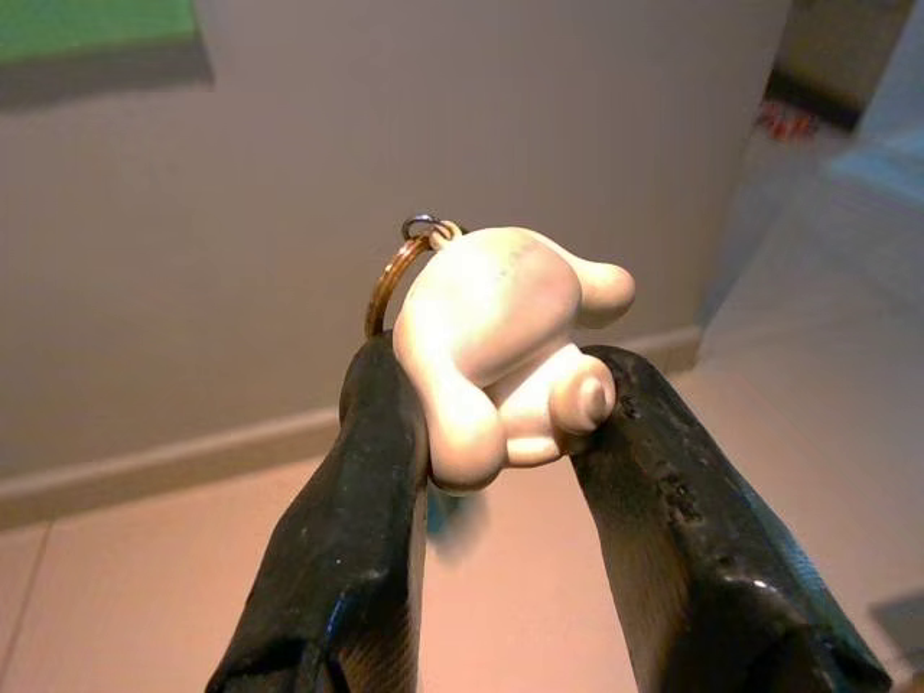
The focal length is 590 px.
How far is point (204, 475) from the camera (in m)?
0.917
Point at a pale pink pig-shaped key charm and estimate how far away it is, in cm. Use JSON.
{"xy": [511, 396], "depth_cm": 8.5}
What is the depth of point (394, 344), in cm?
8.8
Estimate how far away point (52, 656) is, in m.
0.787
